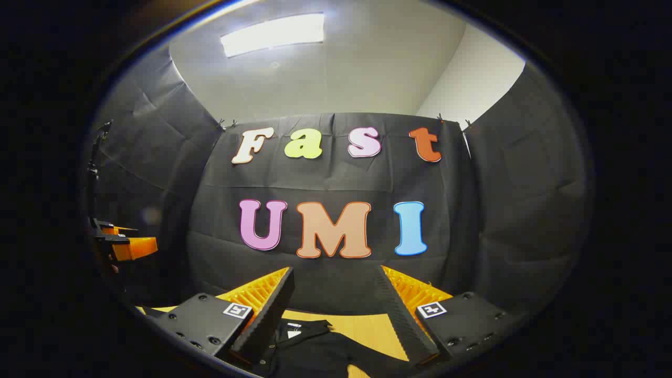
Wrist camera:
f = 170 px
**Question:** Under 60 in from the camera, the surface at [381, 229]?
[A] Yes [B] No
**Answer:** A

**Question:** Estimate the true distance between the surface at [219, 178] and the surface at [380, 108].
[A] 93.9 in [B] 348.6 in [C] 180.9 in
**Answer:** A

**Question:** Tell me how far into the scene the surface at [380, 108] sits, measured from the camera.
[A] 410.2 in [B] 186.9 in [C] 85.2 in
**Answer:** C

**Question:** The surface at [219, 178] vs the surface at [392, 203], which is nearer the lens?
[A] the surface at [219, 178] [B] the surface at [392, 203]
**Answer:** B

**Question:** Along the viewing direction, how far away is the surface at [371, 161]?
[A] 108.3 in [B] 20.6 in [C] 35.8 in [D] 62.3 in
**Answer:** C

